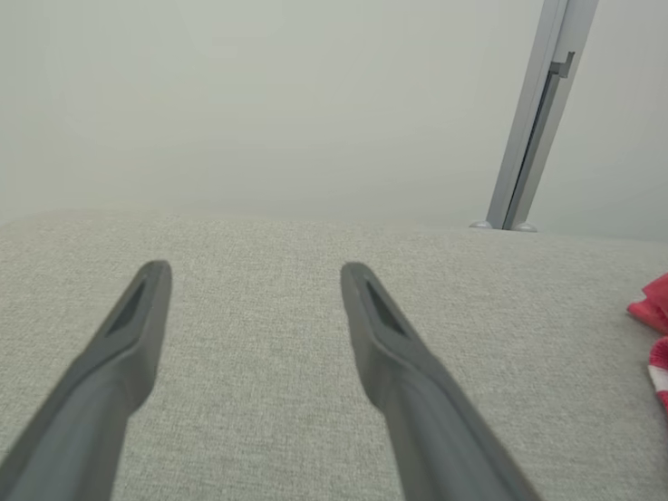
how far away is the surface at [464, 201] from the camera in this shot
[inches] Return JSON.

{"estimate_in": 29.5}

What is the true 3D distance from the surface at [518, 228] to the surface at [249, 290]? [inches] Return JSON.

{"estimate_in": 23.0}

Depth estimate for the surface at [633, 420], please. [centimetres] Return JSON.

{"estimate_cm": 24.9}

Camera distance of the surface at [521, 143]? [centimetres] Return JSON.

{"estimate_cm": 70.6}

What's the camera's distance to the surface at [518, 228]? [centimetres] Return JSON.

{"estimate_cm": 77.7}

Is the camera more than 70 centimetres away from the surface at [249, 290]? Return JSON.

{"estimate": false}

